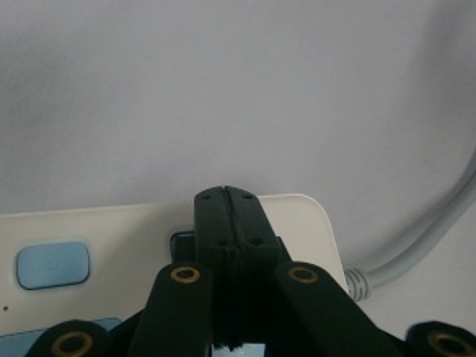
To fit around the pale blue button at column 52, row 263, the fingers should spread 0.012 m.
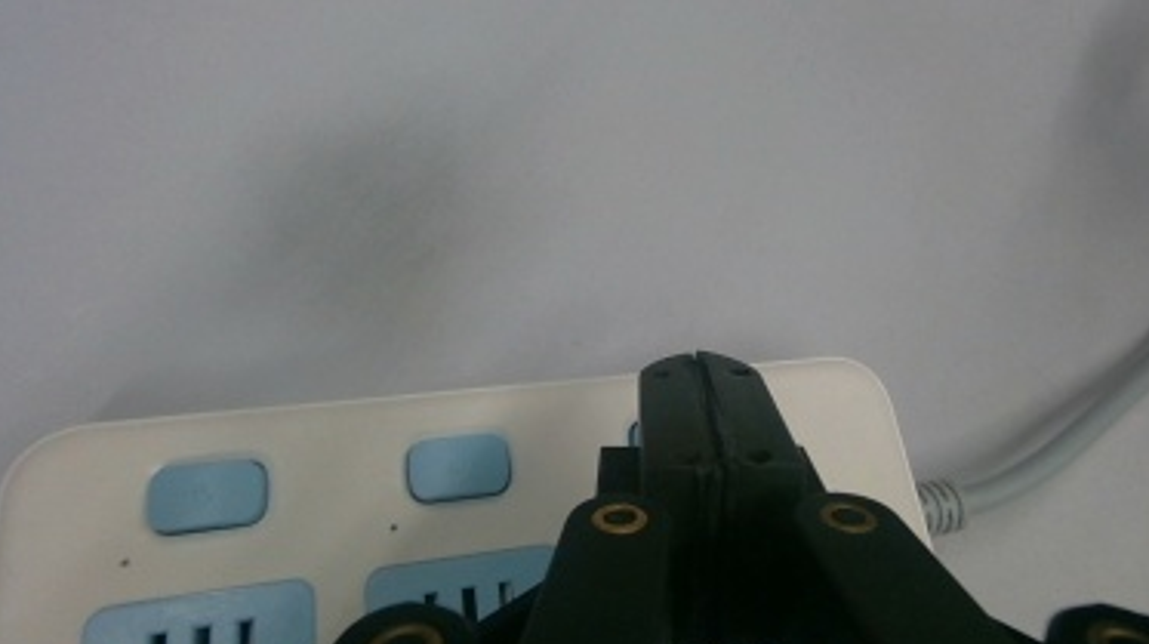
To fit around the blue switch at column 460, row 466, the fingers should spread 0.012 m.
